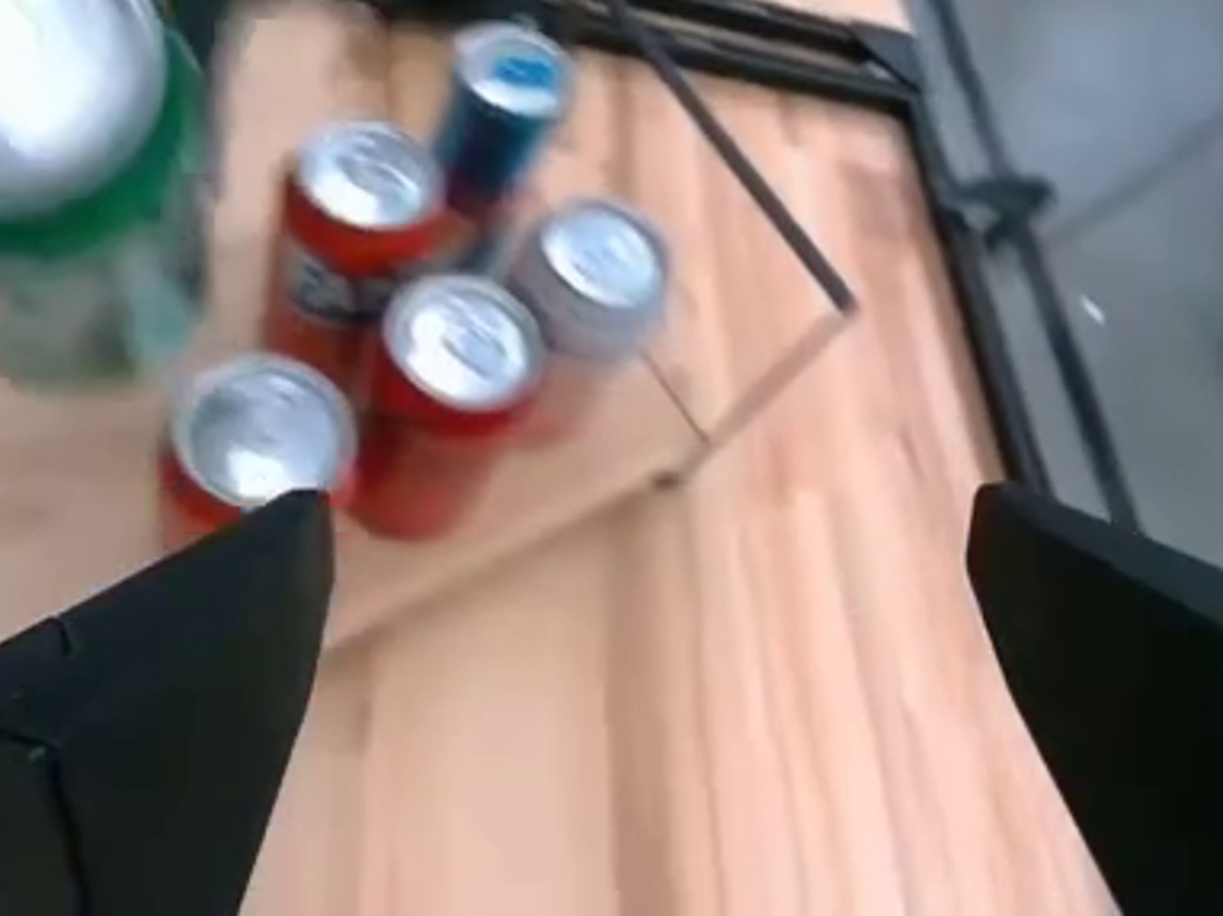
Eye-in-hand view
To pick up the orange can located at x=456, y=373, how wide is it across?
Width-wise, the orange can located at x=456, y=373 comes in at 0.054 meters.
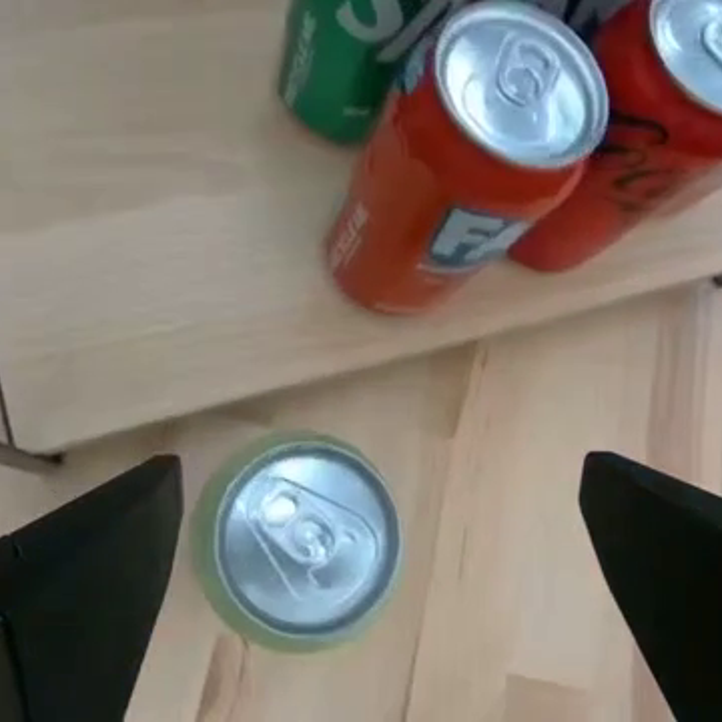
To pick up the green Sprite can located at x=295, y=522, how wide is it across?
Width-wise, the green Sprite can located at x=295, y=522 comes in at 0.061 meters.
